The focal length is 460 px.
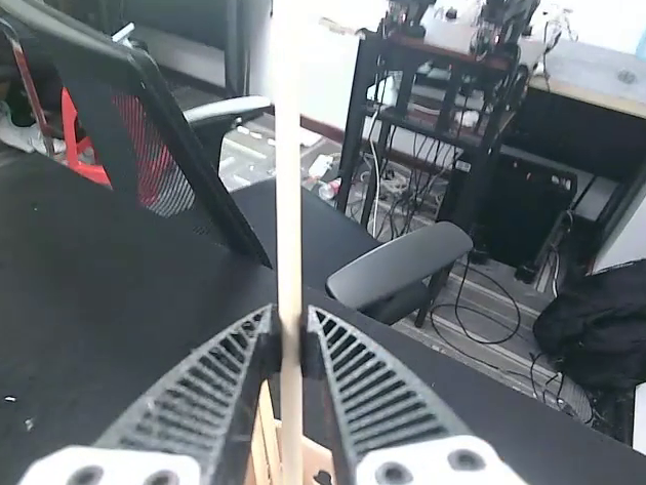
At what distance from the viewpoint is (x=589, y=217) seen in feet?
5.813

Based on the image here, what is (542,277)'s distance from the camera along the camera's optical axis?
1659 mm

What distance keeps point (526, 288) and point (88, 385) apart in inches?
59.79

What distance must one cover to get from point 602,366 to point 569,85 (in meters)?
0.756

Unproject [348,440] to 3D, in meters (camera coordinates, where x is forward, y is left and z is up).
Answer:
(0.085, -0.005, -0.036)

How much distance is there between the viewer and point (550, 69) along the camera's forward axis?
1.348 metres

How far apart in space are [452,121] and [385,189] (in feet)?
2.577

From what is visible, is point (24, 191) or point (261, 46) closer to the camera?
point (24, 191)

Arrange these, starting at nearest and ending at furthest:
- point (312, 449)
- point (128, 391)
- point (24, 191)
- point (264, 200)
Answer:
point (312, 449)
point (128, 391)
point (24, 191)
point (264, 200)

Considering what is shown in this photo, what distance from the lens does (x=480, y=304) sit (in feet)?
5.030

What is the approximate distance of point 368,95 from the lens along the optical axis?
125.7 cm

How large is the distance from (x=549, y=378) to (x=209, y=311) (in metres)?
1.215

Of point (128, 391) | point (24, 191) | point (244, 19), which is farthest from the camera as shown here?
point (244, 19)

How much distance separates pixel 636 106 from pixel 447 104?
51.4cm

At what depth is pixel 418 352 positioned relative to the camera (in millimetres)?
420

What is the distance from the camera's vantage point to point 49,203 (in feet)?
1.778

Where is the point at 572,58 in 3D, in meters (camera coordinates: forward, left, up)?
(1.431, -0.764, 0.562)

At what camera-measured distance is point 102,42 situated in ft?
1.285

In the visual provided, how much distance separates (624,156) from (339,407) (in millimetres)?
1768

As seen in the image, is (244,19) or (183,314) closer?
(183,314)

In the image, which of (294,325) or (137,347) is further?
(137,347)

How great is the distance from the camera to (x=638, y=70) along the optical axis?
140.2cm

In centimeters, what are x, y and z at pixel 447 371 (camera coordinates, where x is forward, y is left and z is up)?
(40.7, -10.8, -11.2)
